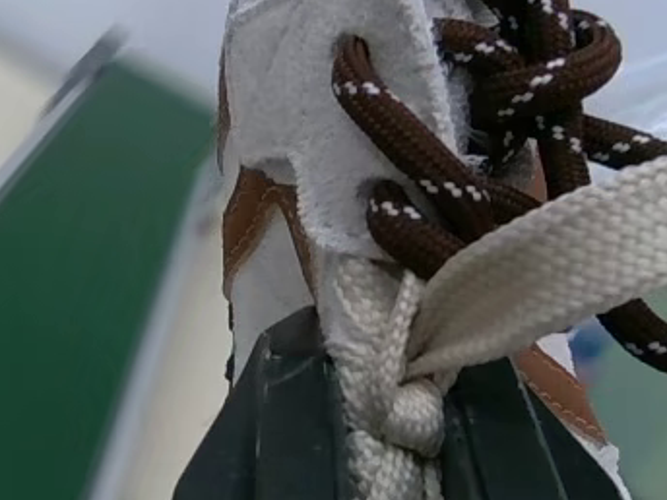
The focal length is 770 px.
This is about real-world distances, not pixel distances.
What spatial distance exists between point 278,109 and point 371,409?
4.0cm

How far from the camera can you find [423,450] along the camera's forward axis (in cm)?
6.7

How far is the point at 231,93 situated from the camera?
4.25 inches

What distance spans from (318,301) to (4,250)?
9.97 inches

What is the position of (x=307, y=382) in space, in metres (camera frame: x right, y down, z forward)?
(-0.003, 0.012, 0.070)

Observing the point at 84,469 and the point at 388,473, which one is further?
the point at 84,469

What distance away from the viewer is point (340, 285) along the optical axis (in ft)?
0.245

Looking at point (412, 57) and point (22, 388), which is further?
point (22, 388)

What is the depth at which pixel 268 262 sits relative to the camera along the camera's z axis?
108 mm

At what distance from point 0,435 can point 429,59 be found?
20.4cm

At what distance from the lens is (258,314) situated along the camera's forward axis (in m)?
0.110

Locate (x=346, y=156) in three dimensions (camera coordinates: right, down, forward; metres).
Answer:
(0.001, -0.010, 0.080)

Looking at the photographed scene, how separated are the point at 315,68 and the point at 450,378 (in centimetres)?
3.7

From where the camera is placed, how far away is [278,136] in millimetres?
91

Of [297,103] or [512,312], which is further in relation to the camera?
[297,103]

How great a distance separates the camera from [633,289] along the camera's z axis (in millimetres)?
60

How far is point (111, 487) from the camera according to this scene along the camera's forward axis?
0.776 ft

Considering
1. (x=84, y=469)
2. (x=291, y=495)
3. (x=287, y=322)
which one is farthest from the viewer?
(x=84, y=469)

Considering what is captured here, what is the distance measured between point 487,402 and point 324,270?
0.021 meters

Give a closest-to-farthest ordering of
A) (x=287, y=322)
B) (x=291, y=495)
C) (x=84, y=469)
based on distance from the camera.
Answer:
(x=291, y=495), (x=287, y=322), (x=84, y=469)

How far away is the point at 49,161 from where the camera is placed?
367mm

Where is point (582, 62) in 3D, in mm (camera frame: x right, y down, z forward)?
(25, -19, 78)
